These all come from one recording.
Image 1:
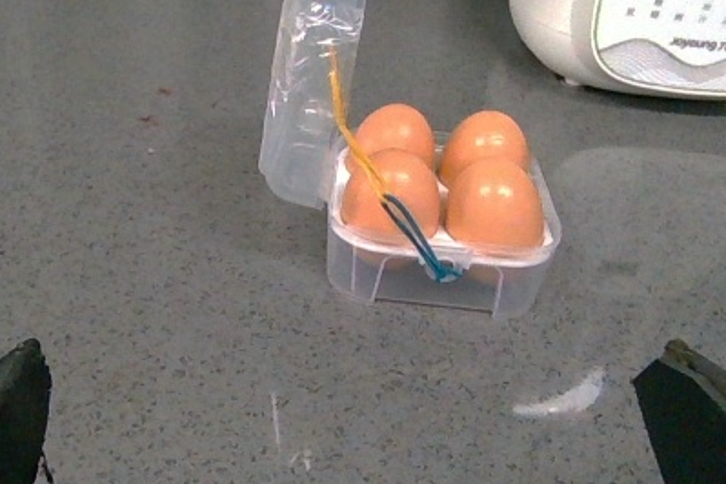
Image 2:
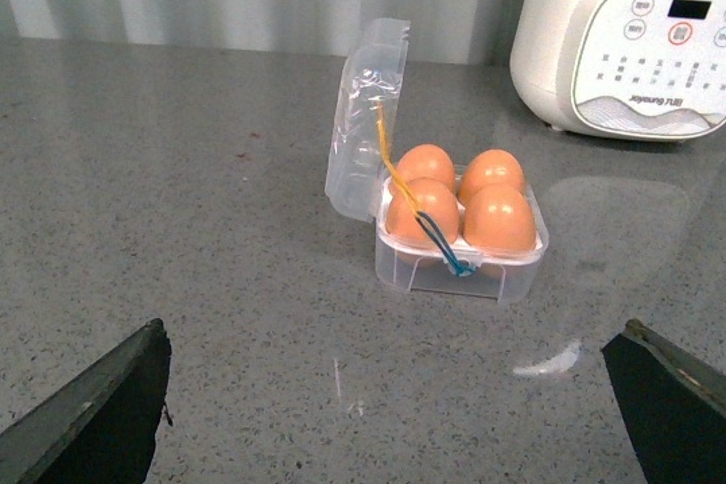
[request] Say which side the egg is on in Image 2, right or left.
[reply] Right.
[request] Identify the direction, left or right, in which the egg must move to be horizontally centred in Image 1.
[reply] Left.
